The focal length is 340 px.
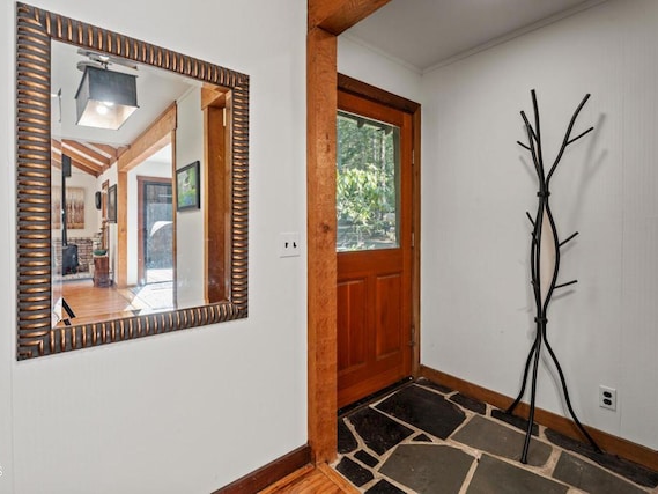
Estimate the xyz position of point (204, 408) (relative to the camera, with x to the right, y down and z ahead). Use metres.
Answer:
(-0.54, 0.69, 1.43)

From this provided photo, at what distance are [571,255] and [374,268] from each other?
1232mm

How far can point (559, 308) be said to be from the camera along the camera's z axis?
213 centimetres

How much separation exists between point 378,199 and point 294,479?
1.87 meters

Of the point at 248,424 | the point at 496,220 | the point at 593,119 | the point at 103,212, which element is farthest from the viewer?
the point at 496,220

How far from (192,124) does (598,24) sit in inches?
90.0

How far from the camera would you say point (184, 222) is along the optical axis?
1.41 m

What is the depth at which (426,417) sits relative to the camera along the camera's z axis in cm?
226

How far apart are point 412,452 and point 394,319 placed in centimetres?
100

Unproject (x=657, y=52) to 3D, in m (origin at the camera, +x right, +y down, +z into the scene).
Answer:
(1.68, -1.00, 1.77)

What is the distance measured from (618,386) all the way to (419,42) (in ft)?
8.05

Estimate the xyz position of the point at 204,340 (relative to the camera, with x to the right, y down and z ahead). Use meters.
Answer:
(-0.54, 0.40, 1.44)

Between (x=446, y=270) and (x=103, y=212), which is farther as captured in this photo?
(x=446, y=270)

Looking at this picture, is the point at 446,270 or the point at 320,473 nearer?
the point at 320,473

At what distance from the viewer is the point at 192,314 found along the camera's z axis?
4.57 ft

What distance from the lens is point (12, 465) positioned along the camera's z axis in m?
1.03

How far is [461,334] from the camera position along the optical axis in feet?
8.55

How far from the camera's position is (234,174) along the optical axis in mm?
1506

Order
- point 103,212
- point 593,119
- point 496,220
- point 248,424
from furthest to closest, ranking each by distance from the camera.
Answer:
point 496,220
point 593,119
point 248,424
point 103,212

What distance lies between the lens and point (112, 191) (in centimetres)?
128

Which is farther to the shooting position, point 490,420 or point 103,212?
point 490,420

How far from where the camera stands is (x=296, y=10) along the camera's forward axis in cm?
172

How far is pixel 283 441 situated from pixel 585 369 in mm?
1789
